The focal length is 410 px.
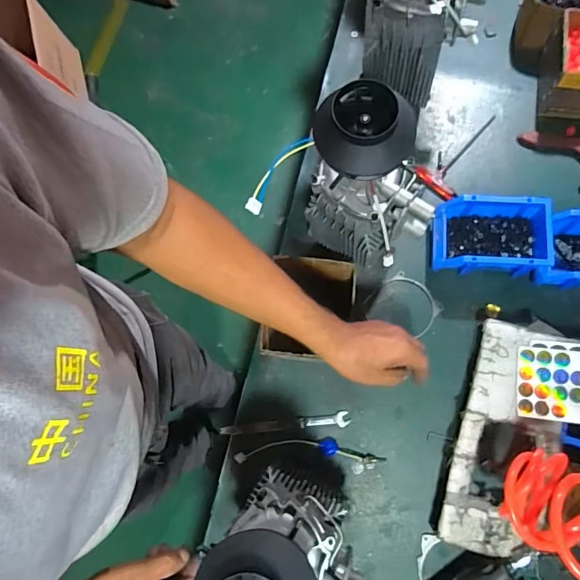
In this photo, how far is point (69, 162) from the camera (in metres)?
0.247

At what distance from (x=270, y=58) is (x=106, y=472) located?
169.5 cm

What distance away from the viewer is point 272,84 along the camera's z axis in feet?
5.510

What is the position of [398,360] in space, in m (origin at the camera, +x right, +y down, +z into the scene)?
(0.131, 0.084, 0.472)

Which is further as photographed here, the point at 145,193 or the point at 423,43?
the point at 423,43

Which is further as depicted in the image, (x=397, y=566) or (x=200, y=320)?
(x=200, y=320)

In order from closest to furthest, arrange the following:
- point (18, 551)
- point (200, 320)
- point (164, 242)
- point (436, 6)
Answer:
point (18, 551) → point (164, 242) → point (436, 6) → point (200, 320)

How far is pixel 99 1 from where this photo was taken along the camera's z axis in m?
1.912

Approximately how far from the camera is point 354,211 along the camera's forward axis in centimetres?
51.0

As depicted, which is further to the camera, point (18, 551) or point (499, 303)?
point (499, 303)

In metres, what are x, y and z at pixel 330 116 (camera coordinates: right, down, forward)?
(0.044, -0.173, 0.418)

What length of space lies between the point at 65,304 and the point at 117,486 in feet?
0.695

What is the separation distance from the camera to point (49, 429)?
25.2 cm

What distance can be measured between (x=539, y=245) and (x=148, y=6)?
192.2cm

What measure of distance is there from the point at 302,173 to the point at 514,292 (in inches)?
17.19

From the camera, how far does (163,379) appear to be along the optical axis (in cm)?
64.5

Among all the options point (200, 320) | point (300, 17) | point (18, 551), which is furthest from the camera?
point (300, 17)

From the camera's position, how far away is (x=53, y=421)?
0.828 ft

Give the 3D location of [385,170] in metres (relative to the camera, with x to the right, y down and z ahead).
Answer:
(0.101, -0.123, 0.422)

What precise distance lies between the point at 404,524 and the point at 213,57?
71.52 inches

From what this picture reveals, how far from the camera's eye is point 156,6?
1851 mm

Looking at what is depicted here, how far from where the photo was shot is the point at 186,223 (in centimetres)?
39.6

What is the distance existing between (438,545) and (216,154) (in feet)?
4.809
